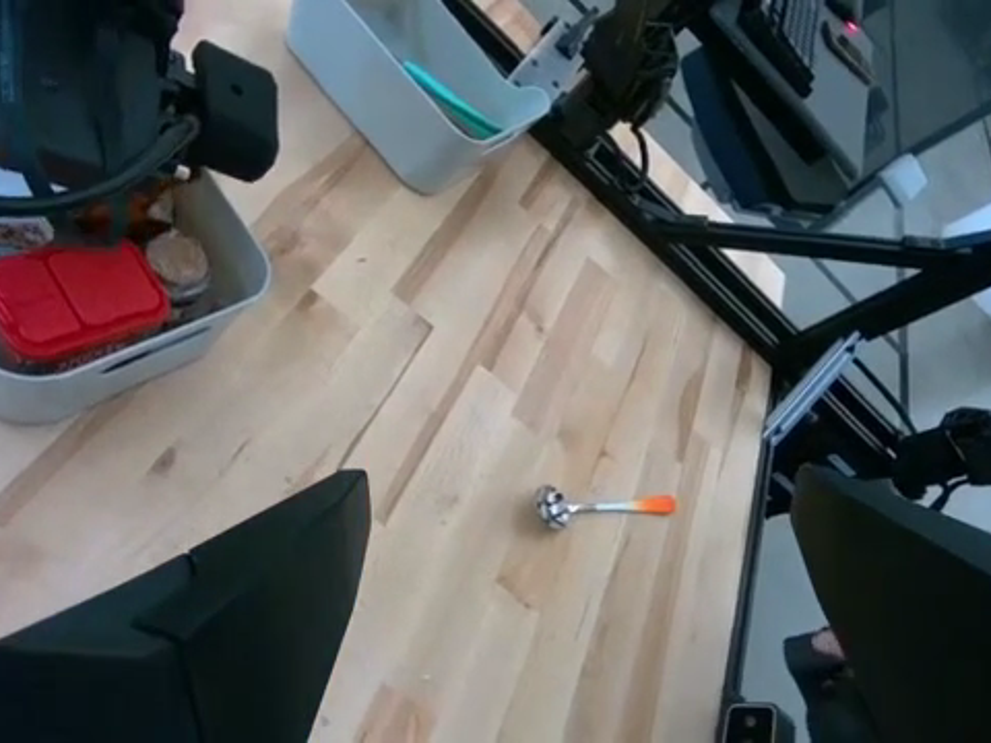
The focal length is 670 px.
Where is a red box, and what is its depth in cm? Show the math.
Pixel: (54, 306)
Edges: (60, 249), (85, 355)
Size in pixels = √((85 - 60)² + (355 - 249)²) = 109 px
Actual size ≈ 4.9 cm
Depth = focal length · actual size / size in pixels = 670 · 4.9 / 109 = 30.1 cm
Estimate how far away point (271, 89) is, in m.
0.334
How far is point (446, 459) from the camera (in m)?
0.476
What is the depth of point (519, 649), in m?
0.451
